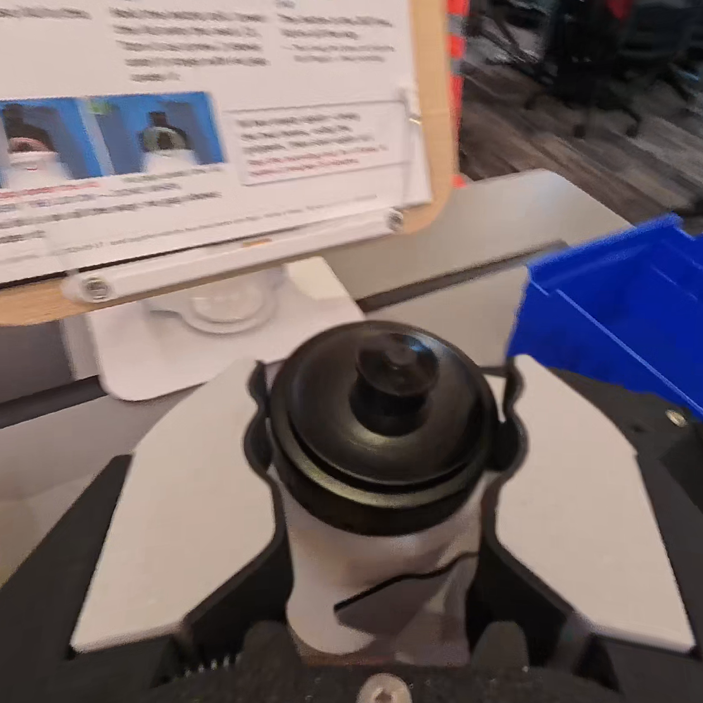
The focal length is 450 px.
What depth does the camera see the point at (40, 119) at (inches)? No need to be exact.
10 inches

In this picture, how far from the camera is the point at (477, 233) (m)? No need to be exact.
0.57 metres

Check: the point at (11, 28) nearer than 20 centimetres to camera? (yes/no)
No

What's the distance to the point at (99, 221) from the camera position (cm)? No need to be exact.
26 centimetres

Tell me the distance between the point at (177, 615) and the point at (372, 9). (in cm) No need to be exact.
36 centimetres

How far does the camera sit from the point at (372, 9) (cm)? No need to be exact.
31 centimetres

